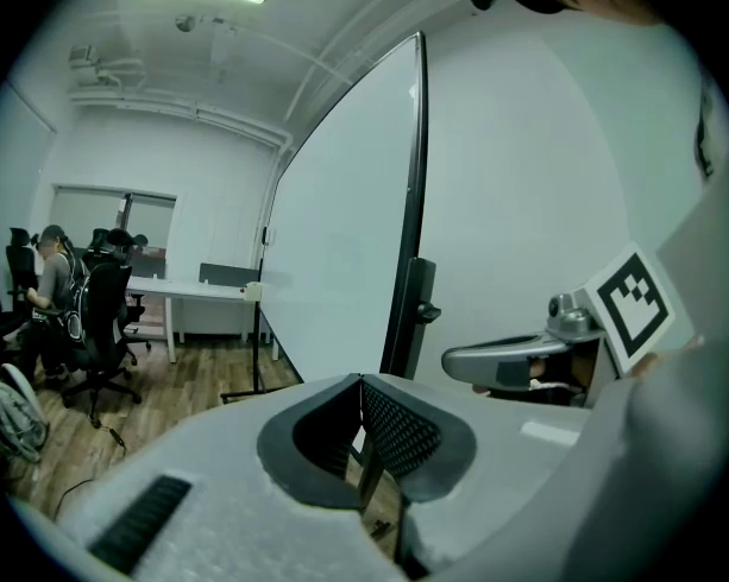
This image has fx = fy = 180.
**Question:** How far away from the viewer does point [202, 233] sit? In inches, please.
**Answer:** Approximately 67.1 inches

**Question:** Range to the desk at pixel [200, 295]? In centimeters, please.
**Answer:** Approximately 131.5 centimeters

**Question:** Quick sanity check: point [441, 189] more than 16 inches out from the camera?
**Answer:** Yes

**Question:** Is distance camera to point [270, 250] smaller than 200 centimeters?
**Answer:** Yes

